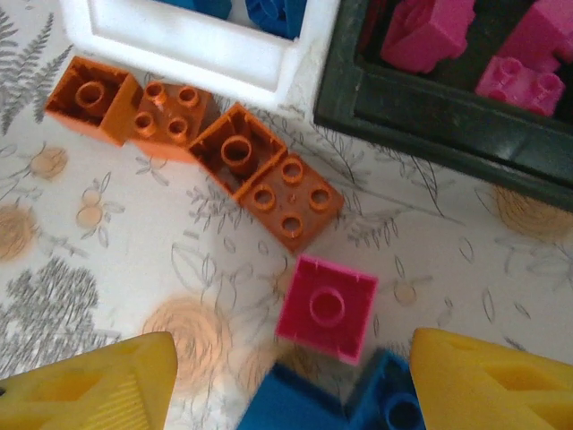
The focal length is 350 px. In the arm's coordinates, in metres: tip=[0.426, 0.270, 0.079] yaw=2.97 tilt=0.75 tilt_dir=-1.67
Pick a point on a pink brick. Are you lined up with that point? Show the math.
Pink brick: at (327, 307)
Going straight down, the gripper lands at: (299, 342)
Error right in the picture ≈ 0.011 m
Error up in the picture ≈ 0.012 m
Picture right, in the arm's axes = (cos(yaw), sin(yaw)) = (cos(2.97), sin(2.97)) = (-0.985, 0.171)
Picture up, in the arm's axes = (-sin(yaw), cos(yaw)) = (-0.171, -0.985)
Move = error right × picture right + error up × picture up = 0.011 × (-0.985, 0.171) + 0.012 × (-0.171, -0.985) = (-0.013, -0.010) m
New position = tip + move = (0.426, 0.270) + (-0.013, -0.010) = (0.413, 0.260) m
Length of the move = √((-0.013)² + (-0.010)²) = 0.016 m
Lined up (within 0.02 m)? 0.016 < 0.02, so yes
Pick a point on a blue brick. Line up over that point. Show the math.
Blue brick: at (304, 403)
Going straight down, the gripper lands at: (299, 342)
Error right in the picture ≈ 0.002 m
Error up in the picture ≈ -0.019 m
Picture right, in the arm's axes = (cos(yaw), sin(yaw)) = (cos(2.97), sin(2.97)) = (-0.985, 0.171)
Picture up, in the arm's axes = (-sin(yaw), cos(yaw)) = (-0.171, -0.985)
Move = error right × picture right + error up × picture up = 0.002 × (-0.985, 0.171) + (-0.019) × (-0.171, -0.985) = (0.001, 0.019) m
New position = tip + move = (0.426, 0.270) + (0.001, 0.019) = (0.427, 0.289) m
Length of the move = √(0.001² + 0.019²) = 0.019 m
Lined up to begin with (within 0.02 m)? 0.019 < 0.02, so yes
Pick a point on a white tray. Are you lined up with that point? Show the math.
White tray: at (197, 49)
Going straight down, the gripper lands at: (299, 342)
Error right in the picture ≈ -0.038 m
Error up in the picture ≈ 0.116 m
Picture right, in the arm's axes = (cos(yaw), sin(yaw)) = (cos(2.97), sin(2.97)) = (-0.985, 0.171)
Picture up, in the arm's axes = (-sin(yaw), cos(yaw)) = (-0.171, -0.985)
Move = error right × picture right + error up × picture up = -0.038 × (-0.985, 0.171) + 0.116 × (-0.171, -0.985) = (0.018, -0.121) m
New position = tip + move = (0.426, 0.270) + (0.018, -0.121) = (0.444, 0.149) m
Length of the move = √(0.018² + (-0.121)²) = 0.122 m
Lined up (within 0.02 m)? 0.122 ≥ 0.02, so no
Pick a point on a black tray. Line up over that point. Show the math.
Black tray: at (430, 121)
Going straight down, the gripper lands at: (299, 342)
Error right in the picture ≈ 0.052 m
Error up in the picture ≈ 0.077 m
Picture right, in the arm's axes = (cos(yaw), sin(yaw)) = (cos(2.97), sin(2.97)) = (-0.985, 0.171)
Picture up, in the arm's axes = (-sin(yaw), cos(yaw)) = (-0.171, -0.985)
Move = error right × picture right + error up × picture up = 0.052 × (-0.985, 0.171) + 0.077 × (-0.171, -0.985) = (-0.064, -0.067) m
New position = tip + move = (0.426, 0.270) + (-0.064, -0.067) = (0.362, 0.203) m
Length of the move = √((-0.064)² + (-0.067)²) = 0.093 m
Lined up to begin with (within 0.02 m)? 0.093 ≥ 0.02, so no
